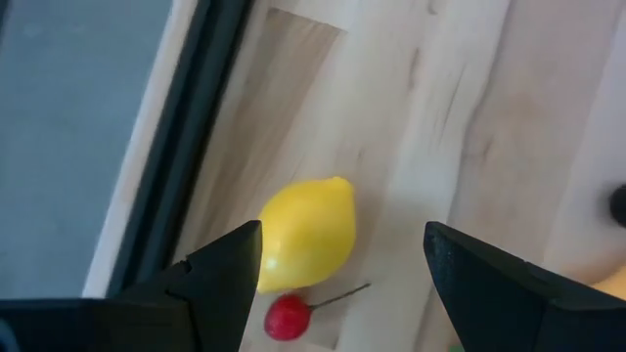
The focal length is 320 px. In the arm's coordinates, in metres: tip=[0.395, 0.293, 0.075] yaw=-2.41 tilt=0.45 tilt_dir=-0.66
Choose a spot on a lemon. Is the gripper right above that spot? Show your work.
Lemon: at (307, 216)
Where the gripper would land: (345, 229)
Gap right in the image ≈ -0.015 m
Gap up in the image ≈ 0.006 m
Image right, in the arm's axes = (cos(yaw), sin(yaw)) = (cos(-2.41), sin(-2.41)) = (-0.744, -0.668)
Image up, in the arm's axes = (-sin(yaw), cos(yaw)) = (0.668, -0.744)
Move = gap right × image right + gap up × image up = -0.015 × (-0.744, -0.668) + 0.006 × (0.668, -0.744) = (0.015, 0.006) m
Goal = tip + move = (0.395, 0.293) + (0.015, 0.006) = (0.410, 0.299) m
Distance to move = √(0.015² + 0.006²) = 0.016 m
Lined up (within 0.02 m)? 0.016 < 0.02, so yes
